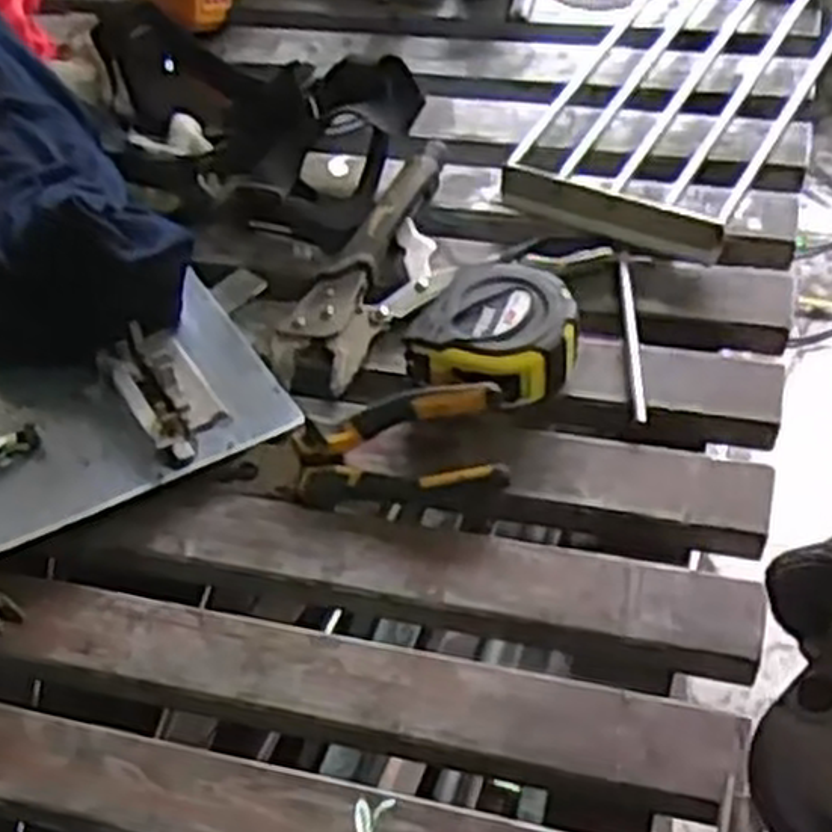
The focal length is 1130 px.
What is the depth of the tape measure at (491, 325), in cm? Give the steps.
Opposite edges: (402, 336), (578, 336)
Real size across the line of sight ~ 10.0 cm
Size in pixels = 578 - 402 = 176 px
Depth = focal length * real size / size in pixels = 1130 * 10.0 / 176 = 64.2 cm
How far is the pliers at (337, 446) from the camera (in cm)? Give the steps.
Opposite edges: (230, 477), (500, 394)
Real size across the line of sight ~ 15.5 cm
Size in pixels = sqrt((500 - 230)**2 + (477 - 394)**2) = 282 px
Depth = focal length * real size / size in pixels = 1130 * 15.5 / 282 = 62.1 cm
